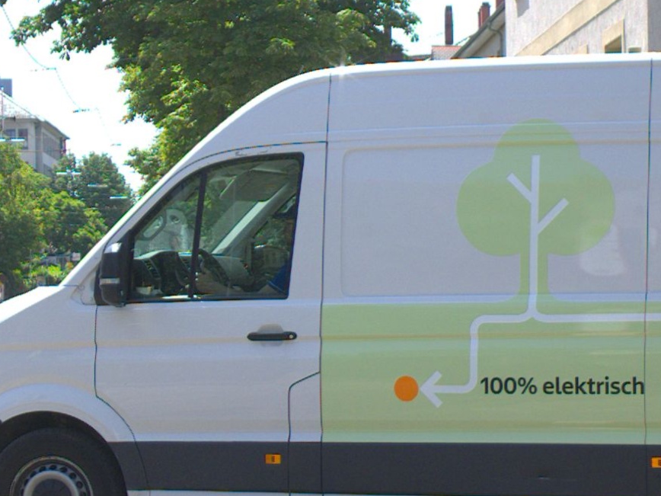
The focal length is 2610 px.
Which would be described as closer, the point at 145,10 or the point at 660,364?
the point at 660,364

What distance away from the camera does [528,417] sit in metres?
12.3

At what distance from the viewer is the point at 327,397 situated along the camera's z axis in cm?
1263

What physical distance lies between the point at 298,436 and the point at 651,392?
176cm

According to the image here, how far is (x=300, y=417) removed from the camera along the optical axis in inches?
501

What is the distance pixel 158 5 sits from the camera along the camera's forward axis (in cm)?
5735

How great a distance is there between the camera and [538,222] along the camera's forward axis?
40.6 ft

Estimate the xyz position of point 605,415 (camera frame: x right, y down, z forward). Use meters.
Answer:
(1.28, 0.78, 12.19)

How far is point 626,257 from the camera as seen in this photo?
40.1 ft

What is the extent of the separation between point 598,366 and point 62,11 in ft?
177

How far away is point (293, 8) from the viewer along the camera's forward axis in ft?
168

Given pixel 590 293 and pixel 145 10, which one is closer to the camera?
pixel 590 293

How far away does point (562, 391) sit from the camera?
12.3 m

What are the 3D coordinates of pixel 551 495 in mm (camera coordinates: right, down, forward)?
(1041, 1156, 12299)

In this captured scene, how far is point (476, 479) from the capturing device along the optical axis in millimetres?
12406

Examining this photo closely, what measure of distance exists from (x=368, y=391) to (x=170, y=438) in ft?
3.50

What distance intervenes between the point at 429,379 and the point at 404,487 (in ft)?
1.77

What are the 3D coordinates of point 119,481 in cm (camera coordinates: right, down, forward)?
(-105, 116, 1300)

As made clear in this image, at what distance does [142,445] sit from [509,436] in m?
1.89

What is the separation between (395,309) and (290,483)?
1001mm
